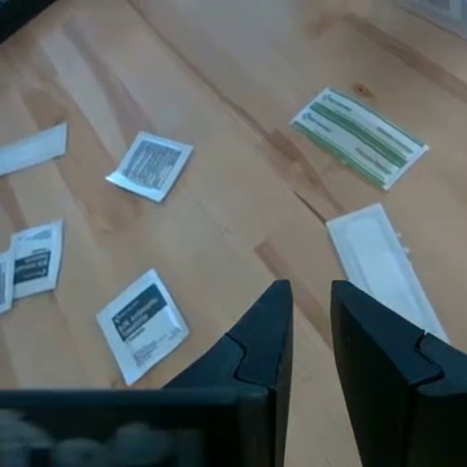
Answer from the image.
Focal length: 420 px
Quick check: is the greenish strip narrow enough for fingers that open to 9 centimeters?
Yes.
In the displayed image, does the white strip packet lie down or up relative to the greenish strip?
down
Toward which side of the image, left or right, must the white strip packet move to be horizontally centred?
left
